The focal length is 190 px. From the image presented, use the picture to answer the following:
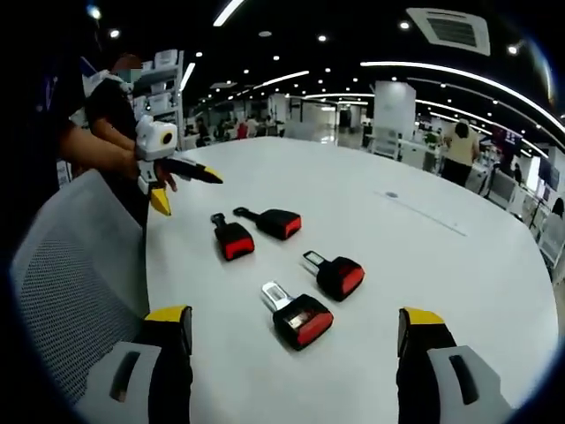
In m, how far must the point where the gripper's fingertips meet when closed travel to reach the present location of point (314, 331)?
0.064

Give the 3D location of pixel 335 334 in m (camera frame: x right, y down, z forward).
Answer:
(0.051, 0.127, 0.175)

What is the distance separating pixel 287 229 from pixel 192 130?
5.513 meters

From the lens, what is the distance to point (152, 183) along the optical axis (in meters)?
0.244

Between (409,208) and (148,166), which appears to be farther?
(409,208)

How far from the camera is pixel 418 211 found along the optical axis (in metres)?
0.423

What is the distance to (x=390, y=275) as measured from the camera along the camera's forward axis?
246 mm

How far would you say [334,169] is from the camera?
2.363 ft

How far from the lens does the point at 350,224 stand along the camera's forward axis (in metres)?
0.368

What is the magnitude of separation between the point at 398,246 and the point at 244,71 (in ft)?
20.282

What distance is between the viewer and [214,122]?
526.4 centimetres

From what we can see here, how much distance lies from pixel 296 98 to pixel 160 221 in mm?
6190

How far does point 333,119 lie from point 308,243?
240.04 inches

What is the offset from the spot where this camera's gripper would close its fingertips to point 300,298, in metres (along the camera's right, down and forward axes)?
(0.009, 0.023, 0.065)

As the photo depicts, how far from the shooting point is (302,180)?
592 millimetres

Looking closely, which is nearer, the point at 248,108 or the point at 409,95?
the point at 409,95

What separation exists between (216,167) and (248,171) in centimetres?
18.5

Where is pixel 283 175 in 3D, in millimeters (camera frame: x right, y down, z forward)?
(-16, -154, 641)

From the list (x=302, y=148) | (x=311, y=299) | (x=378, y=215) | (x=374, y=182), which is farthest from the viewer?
(x=302, y=148)

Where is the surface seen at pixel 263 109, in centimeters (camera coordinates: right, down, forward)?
(-85.3, -378.8, 560.5)

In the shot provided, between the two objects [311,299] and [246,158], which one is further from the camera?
[246,158]

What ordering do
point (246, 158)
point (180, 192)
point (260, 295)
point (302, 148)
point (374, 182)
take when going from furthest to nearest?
1. point (302, 148)
2. point (246, 158)
3. point (374, 182)
4. point (180, 192)
5. point (260, 295)

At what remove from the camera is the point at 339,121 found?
203.99 inches

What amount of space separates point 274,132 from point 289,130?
11.440ft

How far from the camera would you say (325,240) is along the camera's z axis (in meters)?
0.322

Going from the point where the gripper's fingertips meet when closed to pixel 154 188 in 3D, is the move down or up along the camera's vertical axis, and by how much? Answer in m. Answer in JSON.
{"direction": "up", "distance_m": 0.111}

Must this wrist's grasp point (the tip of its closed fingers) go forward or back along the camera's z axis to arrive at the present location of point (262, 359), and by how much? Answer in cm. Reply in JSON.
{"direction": "forward", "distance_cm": 2.4}
